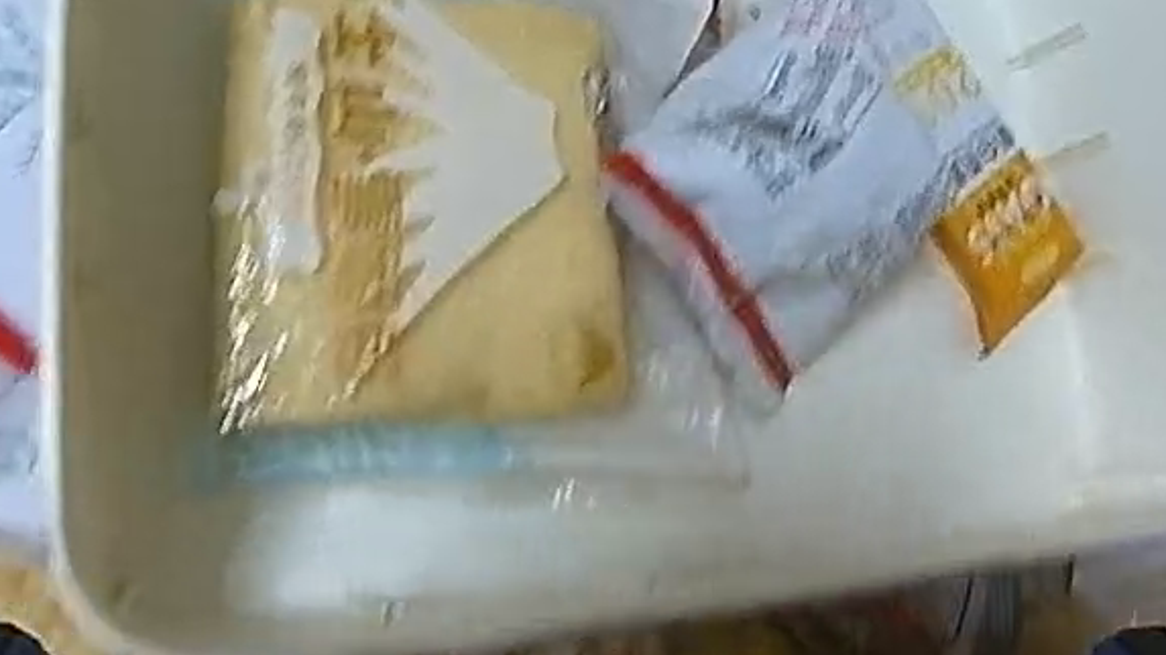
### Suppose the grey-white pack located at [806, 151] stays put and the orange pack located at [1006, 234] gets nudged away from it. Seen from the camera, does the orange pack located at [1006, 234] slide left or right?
right

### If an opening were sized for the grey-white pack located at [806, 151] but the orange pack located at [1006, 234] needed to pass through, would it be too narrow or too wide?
too wide

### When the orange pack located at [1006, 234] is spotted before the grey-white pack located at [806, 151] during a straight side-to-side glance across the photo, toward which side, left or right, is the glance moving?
left

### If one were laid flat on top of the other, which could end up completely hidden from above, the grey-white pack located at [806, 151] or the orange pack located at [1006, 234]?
the orange pack

